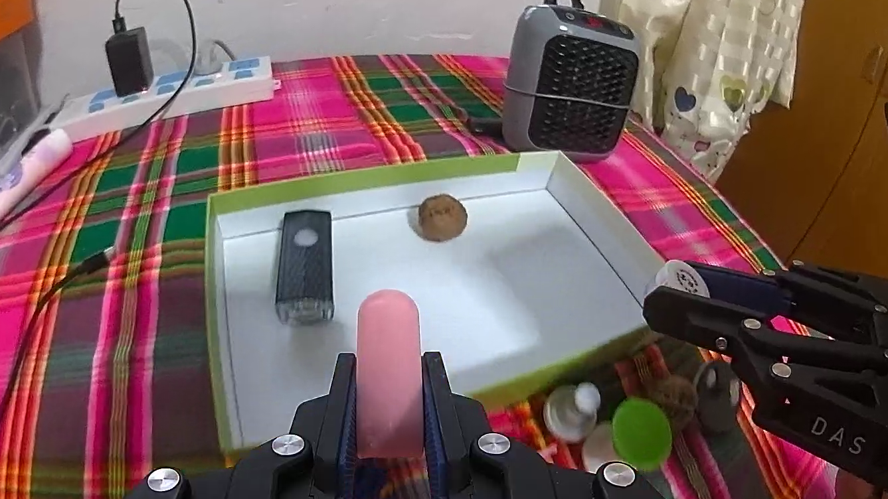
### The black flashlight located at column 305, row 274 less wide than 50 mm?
Yes.

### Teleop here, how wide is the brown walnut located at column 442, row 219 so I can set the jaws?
30 mm.

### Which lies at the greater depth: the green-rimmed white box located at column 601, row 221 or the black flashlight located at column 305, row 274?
The green-rimmed white box.

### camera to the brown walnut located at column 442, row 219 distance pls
231 mm.

